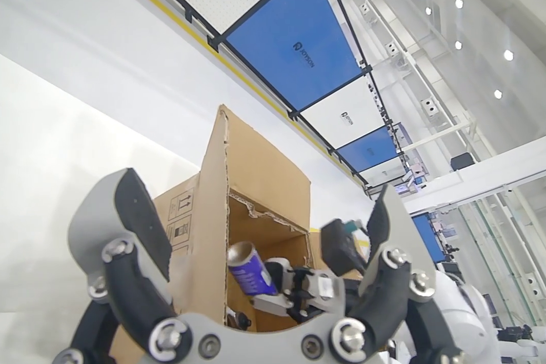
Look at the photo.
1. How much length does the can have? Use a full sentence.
Taking its longest dimension, the can measures about 8.0 cm.
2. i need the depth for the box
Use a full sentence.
The box has a depth from the camera of 40.9 cm.
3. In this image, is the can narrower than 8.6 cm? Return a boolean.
true
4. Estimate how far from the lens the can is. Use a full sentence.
The distance from the camera to the can is 31.8 cm.
